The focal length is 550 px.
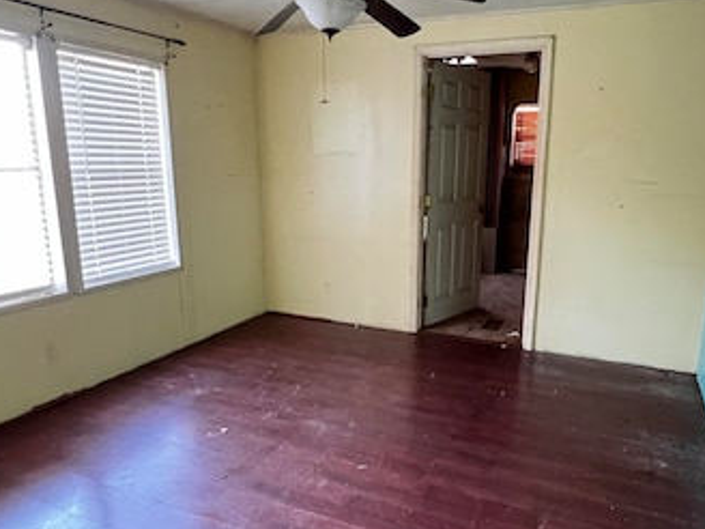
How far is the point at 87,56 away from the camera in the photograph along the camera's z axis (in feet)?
10.5

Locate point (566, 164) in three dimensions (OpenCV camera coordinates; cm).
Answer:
(143, -66, 357)

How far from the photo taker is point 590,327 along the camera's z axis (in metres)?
3.68

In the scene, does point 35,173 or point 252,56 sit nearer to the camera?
point 35,173

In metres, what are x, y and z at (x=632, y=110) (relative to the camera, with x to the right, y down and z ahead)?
(1.75, -0.95, 3.32)

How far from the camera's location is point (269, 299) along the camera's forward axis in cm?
489

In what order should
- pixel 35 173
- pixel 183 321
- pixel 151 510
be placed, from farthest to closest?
pixel 183 321
pixel 35 173
pixel 151 510

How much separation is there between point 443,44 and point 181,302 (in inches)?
102

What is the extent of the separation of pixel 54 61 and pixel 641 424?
3648 mm

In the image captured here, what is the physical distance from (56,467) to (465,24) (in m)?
3.49

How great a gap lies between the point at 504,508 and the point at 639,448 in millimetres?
901

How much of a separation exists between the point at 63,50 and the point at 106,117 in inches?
15.6

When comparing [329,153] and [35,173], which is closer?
[35,173]

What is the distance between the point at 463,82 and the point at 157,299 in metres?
2.85

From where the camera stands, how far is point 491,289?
5767 mm

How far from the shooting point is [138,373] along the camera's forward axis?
3568 millimetres

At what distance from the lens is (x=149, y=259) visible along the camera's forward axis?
3753 mm

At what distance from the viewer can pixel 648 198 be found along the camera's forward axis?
336 cm

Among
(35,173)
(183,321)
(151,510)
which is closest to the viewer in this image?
(151,510)

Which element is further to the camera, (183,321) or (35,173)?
(183,321)

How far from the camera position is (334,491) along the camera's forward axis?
224 cm

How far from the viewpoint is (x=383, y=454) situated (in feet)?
8.26

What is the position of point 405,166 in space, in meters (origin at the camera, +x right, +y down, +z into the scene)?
(0.41, -0.72, 4.08)
